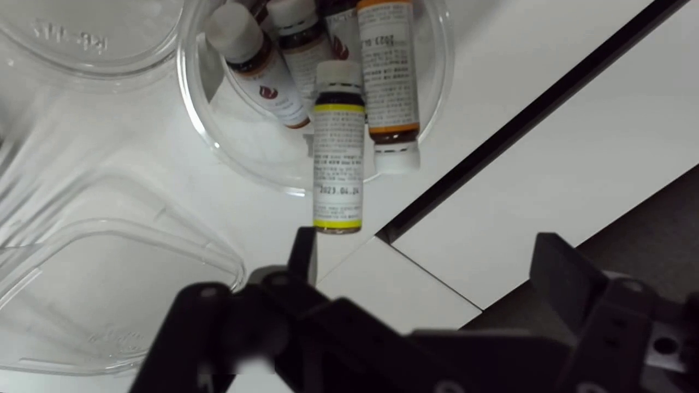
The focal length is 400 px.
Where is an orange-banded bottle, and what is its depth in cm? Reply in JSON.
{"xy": [389, 76], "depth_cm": 18.0}
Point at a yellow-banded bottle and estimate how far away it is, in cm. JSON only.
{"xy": [337, 164], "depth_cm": 18.8}
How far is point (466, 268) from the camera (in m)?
0.373
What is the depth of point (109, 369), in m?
0.362
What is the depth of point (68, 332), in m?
0.327
